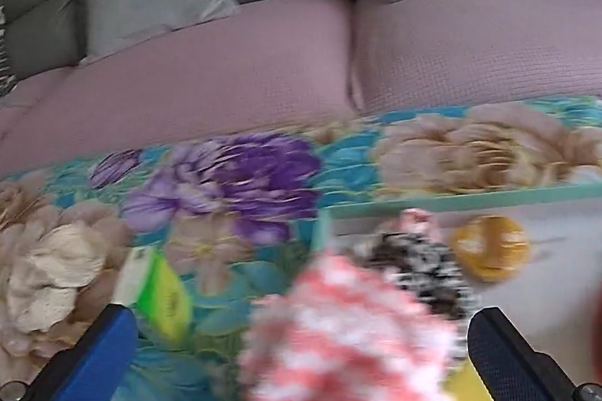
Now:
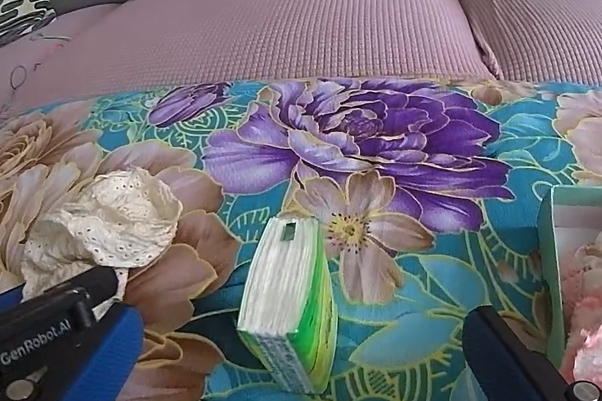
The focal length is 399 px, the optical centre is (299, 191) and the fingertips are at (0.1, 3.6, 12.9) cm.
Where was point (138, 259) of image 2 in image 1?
[81, 281]
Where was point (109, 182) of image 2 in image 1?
[60, 232]
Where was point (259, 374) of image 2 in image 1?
[147, 342]
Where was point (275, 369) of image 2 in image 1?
[151, 338]
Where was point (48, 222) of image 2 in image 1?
[23, 263]
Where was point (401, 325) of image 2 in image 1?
[227, 307]
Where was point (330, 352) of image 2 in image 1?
[181, 325]
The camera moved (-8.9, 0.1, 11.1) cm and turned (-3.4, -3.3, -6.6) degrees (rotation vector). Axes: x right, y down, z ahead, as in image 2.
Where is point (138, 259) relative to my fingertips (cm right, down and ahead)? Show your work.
In image 1: (81, 281)
Lens distortion: too large to triangulate
Estimated depth ~ 19.9 cm
Right of the camera ~ -8.6 cm
Down from the camera ~ 3.6 cm
Offset = (right, down, depth) - fingertips = (-8.6, 3.6, 19.9) - (0.1, 3.6, 12.9) = (-8.7, 0.0, 7.0) cm
Would the fingertips close on that exact spot? no
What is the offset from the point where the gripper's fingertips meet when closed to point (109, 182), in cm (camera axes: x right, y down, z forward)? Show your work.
In image 1: (60, 232)
Lens distortion: too large to triangulate
Estimated depth ~ 21.9 cm
Right of the camera ~ -11.4 cm
Down from the camera ~ -0.6 cm
Offset = (right, down, depth) - fingertips = (-11.4, -0.6, 21.9) - (0.1, 3.6, 12.9) = (-11.5, -4.2, 9.0) cm
Would the fingertips close on that exact spot? no
